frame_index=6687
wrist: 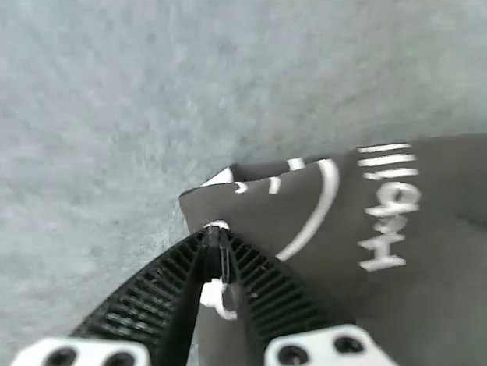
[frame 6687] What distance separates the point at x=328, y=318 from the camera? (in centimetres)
8.6 cm
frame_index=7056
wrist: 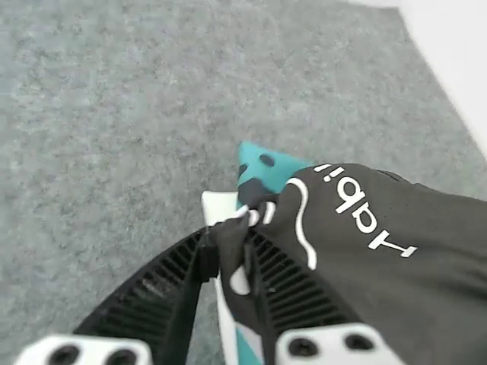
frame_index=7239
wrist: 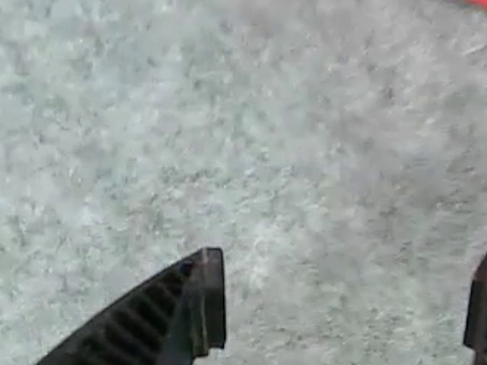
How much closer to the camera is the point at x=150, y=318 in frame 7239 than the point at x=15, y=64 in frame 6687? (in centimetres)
5.3 cm
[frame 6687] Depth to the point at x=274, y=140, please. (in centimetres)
18.2 cm
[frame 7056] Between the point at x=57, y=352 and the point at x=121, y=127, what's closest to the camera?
The point at x=57, y=352
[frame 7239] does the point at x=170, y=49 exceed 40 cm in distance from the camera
No
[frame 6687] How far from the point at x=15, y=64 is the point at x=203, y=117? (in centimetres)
9.1 cm
